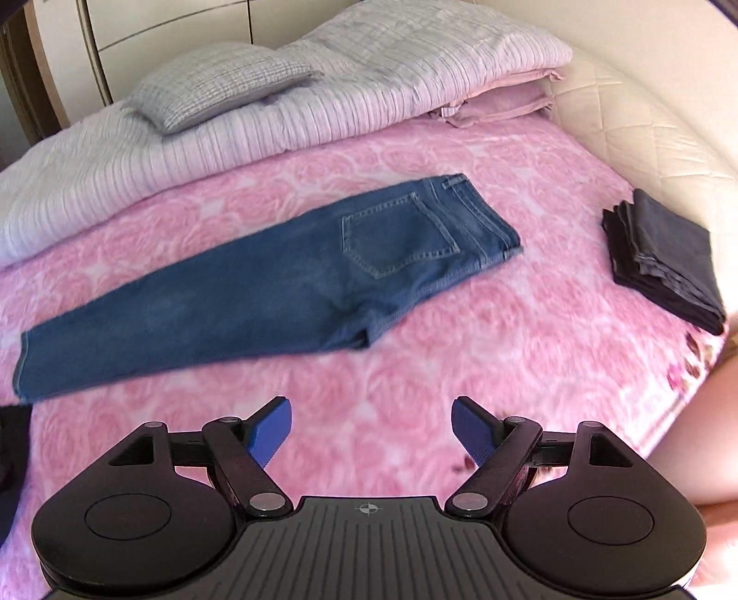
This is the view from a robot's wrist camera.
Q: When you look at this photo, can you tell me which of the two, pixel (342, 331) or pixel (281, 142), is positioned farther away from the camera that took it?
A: pixel (281, 142)
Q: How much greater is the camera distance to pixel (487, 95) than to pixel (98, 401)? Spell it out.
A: three hundred ten millimetres
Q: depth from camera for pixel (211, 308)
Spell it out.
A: four hundred seventy-eight millimetres
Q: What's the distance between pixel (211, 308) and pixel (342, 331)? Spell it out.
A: two hundred three millimetres
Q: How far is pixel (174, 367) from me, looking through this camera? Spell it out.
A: four hundred thirty-five millimetres
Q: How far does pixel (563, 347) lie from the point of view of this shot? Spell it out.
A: four hundred sixty-seven millimetres
